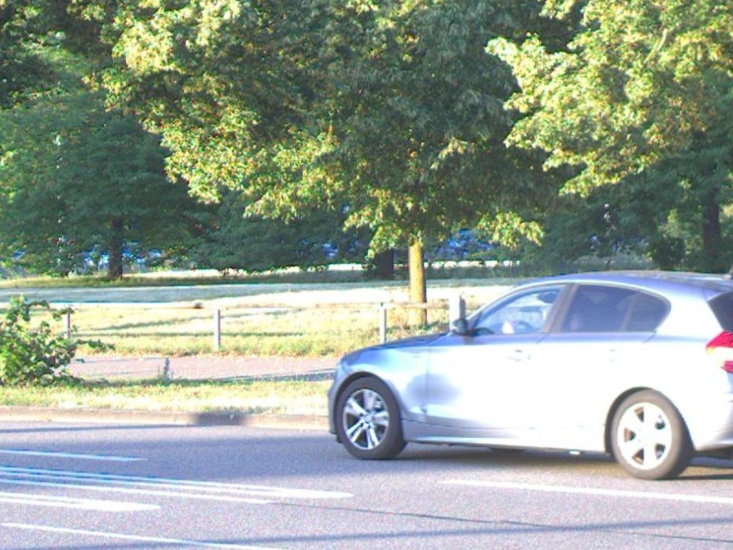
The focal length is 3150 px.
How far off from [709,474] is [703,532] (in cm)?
348

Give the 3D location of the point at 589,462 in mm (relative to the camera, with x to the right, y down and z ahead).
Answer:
(1643, 1366, 23323)

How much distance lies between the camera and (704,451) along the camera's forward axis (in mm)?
21225

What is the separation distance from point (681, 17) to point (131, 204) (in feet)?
169

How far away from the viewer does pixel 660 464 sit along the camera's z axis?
2319cm

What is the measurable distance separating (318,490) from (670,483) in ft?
8.38

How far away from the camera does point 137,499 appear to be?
19439 mm

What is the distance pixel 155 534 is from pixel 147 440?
8.34 meters

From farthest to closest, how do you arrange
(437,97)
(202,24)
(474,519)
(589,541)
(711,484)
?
1. (437,97)
2. (202,24)
3. (711,484)
4. (474,519)
5. (589,541)

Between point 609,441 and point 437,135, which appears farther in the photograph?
point 437,135

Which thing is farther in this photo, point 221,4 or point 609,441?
point 221,4

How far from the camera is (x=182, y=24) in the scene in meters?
31.7

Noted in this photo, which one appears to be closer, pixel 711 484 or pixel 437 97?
pixel 711 484

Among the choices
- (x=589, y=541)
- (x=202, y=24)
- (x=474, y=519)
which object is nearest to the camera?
(x=589, y=541)

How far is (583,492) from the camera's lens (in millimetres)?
20451

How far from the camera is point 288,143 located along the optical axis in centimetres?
3438

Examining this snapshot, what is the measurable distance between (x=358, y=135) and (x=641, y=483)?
18.5m

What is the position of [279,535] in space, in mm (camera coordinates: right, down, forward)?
(-473, 1405, 17093)

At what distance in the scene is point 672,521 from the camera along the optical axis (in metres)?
18.3

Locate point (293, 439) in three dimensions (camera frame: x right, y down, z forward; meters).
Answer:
(-0.60, 1.35, 26.12)

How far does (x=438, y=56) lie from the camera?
130 feet

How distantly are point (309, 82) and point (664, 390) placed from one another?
1251cm

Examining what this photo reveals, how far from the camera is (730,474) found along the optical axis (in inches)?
831
